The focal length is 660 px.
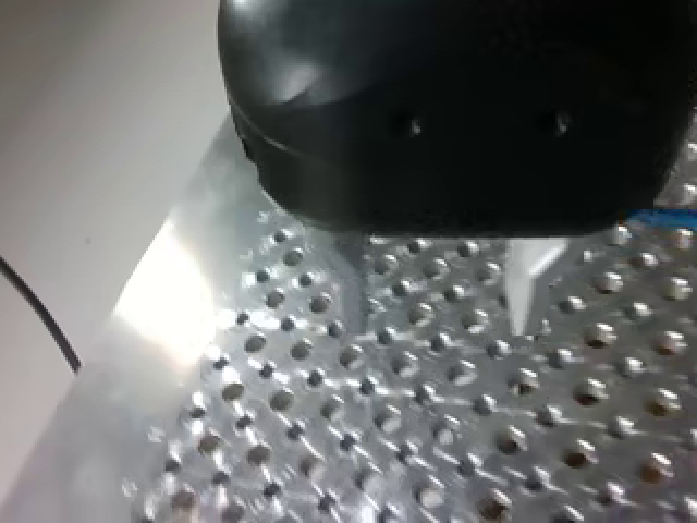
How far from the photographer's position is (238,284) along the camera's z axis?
270mm

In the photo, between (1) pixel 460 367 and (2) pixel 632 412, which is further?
(1) pixel 460 367

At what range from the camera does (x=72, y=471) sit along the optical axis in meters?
0.24

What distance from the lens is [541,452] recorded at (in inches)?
7.70

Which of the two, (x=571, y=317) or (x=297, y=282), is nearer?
(x=571, y=317)

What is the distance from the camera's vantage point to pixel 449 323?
0.749ft

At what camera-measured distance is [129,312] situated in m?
0.28

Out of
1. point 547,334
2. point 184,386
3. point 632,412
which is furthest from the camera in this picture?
point 184,386

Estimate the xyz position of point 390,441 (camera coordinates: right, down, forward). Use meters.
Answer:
(0.014, 0.058, 0.212)

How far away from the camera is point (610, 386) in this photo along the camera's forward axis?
0.20 meters

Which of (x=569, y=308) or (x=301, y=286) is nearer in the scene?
(x=569, y=308)

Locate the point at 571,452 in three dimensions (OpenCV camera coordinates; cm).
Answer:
(6.6, 5.7, 19.3)

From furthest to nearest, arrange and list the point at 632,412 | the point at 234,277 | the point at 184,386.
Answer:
the point at 234,277, the point at 184,386, the point at 632,412

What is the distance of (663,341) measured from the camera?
201mm

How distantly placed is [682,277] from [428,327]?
8.5cm

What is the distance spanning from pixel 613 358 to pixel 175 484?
151 millimetres

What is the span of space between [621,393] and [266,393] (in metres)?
0.12

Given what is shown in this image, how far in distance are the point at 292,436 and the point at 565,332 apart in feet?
0.32

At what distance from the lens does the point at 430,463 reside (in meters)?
0.20

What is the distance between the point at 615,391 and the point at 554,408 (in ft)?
0.06

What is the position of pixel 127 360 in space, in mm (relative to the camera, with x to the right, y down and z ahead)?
(-87, 39, 266)

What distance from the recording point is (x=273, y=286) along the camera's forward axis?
0.26m

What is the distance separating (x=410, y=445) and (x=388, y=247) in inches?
3.13
